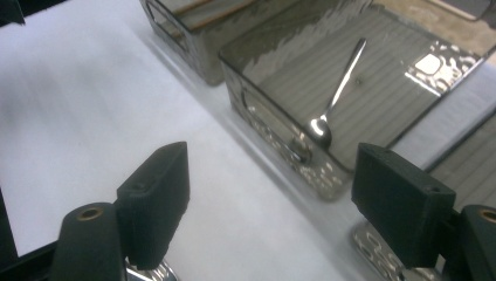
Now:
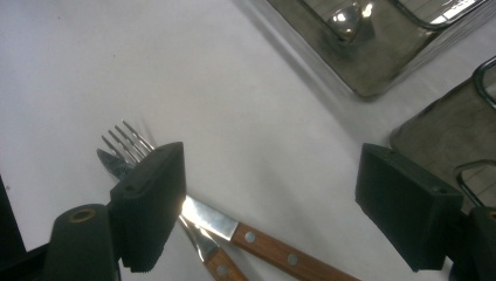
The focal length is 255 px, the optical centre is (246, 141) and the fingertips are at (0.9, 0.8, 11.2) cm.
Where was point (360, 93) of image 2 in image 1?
[325, 197]
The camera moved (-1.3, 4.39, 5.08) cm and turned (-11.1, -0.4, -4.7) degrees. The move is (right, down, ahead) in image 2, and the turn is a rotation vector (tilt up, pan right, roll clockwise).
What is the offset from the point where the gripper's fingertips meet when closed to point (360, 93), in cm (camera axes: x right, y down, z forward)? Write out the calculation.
In image 1: (325, 197)
Lens distortion: small
Without the rotation = (325, 197) rotated by (11.1, 0.4, 4.7) degrees = (322, 153)
Disparity in y = 153 − 93 = 60 px
Pixels from centre = 153 − 141 = 12 px
Depth = (focal length × move down − pixels from centre × move ahead) ÷ disparity = (255 × 4.39 − 12 × 5.08) ÷ 60 = (1119.45 − 60.96) ÷ 60 = 1058.49 ÷ 60 = 17.6 cm
Right of the camera = (x − centre x) × depth ÷ focal length = (360 − 246) × 17.6 ÷ 255 = 7.9 cm
Down from the camera = (y − centre y) × depth ÷ focal length = (93 − 141) × 17.6 ÷ 255 = -3.3 cm
From the fingertips = (right, down, depth) − fingertips = (7.9, -3.3, 17.6) − (0.9, 0.8, 11.2) = (7.0, -4.1, 6.4) cm
Would closing now pinch that exact spot? no
